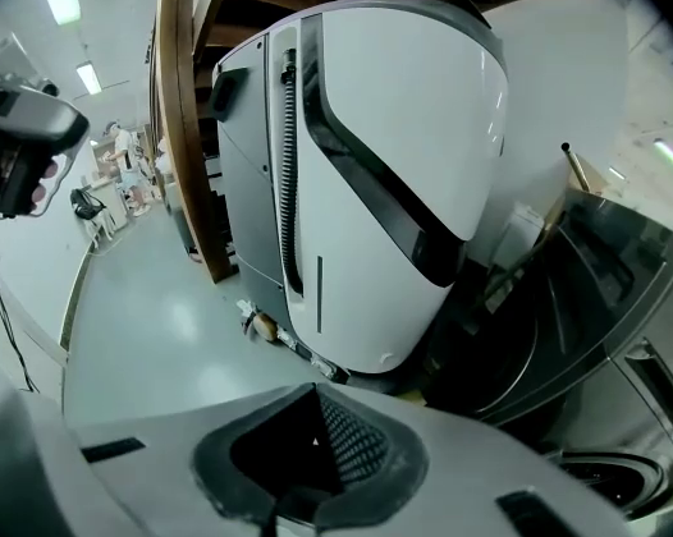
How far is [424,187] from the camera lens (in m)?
0.258

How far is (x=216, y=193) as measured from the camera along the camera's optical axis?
3.714 feet

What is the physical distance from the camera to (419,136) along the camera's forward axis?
0.226 m

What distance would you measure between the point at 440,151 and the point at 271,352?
900 millimetres

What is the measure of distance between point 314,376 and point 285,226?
64.1 cm

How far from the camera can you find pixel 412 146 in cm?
23.5

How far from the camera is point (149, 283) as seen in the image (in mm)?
1083

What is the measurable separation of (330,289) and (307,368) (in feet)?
1.727

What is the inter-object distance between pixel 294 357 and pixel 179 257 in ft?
4.369

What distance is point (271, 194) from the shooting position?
1.214 ft

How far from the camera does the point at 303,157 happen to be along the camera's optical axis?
0.295 m

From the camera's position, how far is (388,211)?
285mm

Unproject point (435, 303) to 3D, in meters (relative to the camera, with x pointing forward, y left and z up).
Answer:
(0.385, -0.211, -0.071)

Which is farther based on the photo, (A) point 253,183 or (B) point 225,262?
(B) point 225,262

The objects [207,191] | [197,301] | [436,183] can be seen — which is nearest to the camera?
[436,183]

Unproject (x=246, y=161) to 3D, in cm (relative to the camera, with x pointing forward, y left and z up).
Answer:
(37.6, 19.4, 24.0)

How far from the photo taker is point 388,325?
0.404 m

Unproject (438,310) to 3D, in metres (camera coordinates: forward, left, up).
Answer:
(0.423, -0.240, -0.094)

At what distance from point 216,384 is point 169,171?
130.0 cm

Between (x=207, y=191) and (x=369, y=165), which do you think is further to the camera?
(x=207, y=191)

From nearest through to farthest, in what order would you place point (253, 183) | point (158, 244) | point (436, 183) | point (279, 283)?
point (436, 183)
point (253, 183)
point (279, 283)
point (158, 244)

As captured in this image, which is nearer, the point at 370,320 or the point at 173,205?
the point at 370,320

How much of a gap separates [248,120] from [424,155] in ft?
1.092
